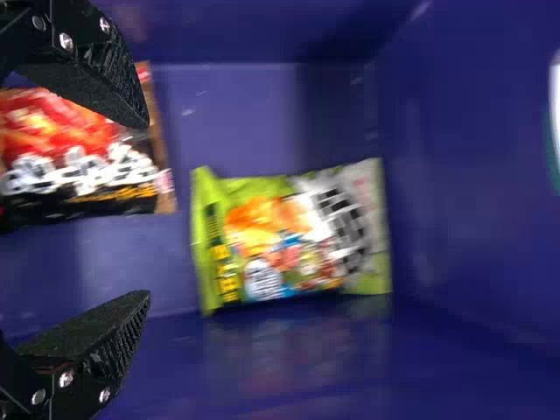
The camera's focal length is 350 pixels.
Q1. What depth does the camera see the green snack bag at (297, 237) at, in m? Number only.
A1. 0.389

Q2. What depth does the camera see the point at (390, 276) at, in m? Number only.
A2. 0.425

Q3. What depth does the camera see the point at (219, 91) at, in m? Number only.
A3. 0.421

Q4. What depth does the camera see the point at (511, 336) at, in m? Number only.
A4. 0.278

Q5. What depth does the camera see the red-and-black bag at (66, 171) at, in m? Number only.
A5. 0.344

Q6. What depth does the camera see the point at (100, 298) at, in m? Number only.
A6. 0.384

